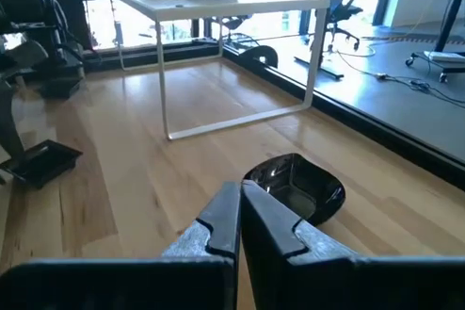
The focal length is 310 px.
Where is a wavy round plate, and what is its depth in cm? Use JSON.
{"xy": [294, 187], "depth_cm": 29.3}
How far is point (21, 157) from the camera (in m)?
0.303
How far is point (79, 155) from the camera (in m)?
0.343
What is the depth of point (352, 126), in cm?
41.0
